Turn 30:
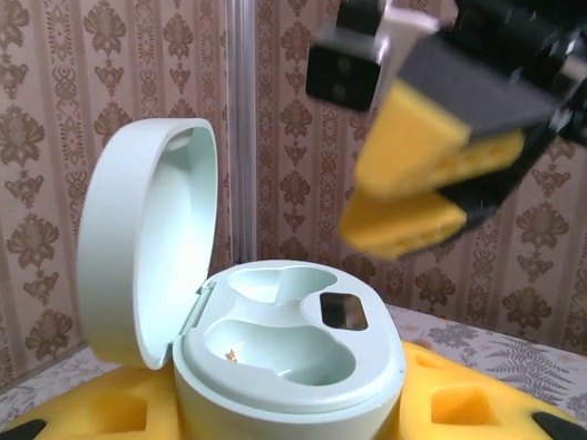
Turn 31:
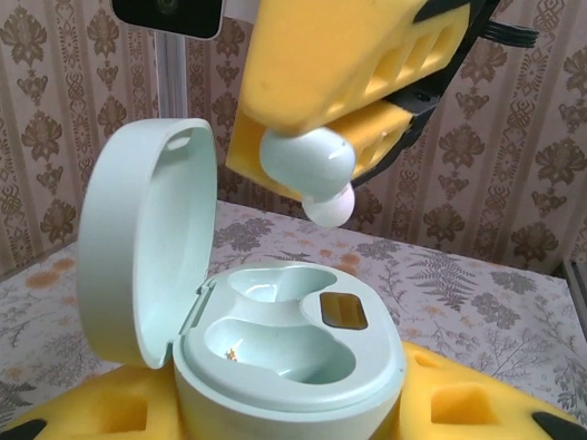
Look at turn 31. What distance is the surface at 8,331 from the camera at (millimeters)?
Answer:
475
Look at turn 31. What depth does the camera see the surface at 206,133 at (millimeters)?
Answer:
91
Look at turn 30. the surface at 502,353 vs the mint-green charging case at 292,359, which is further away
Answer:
surface at 502,353
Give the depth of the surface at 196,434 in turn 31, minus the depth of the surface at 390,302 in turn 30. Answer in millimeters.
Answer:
-746
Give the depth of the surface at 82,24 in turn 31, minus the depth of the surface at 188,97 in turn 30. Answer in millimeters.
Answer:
-118
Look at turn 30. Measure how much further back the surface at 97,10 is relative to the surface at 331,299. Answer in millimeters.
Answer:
482
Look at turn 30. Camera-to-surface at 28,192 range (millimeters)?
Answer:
532
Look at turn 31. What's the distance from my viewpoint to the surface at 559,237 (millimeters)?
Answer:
689
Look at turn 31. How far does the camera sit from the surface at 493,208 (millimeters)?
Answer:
710
